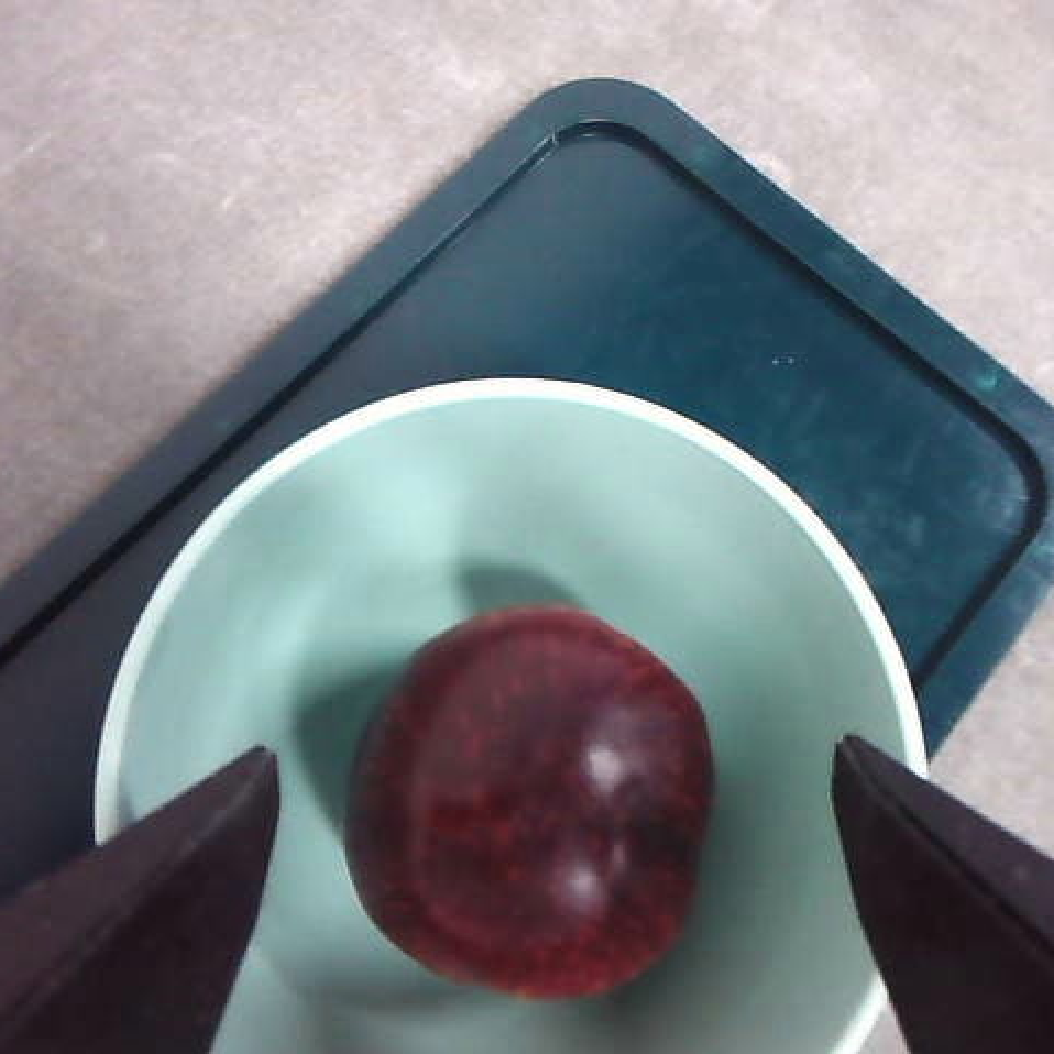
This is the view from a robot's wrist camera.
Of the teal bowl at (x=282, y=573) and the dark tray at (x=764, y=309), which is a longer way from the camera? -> The farther one is the dark tray.
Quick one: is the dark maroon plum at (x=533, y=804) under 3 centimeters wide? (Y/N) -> N.
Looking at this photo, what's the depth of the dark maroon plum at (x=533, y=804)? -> The depth is 15.1 centimeters.
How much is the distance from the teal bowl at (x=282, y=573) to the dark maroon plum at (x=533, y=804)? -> About 6.6 centimeters apart.
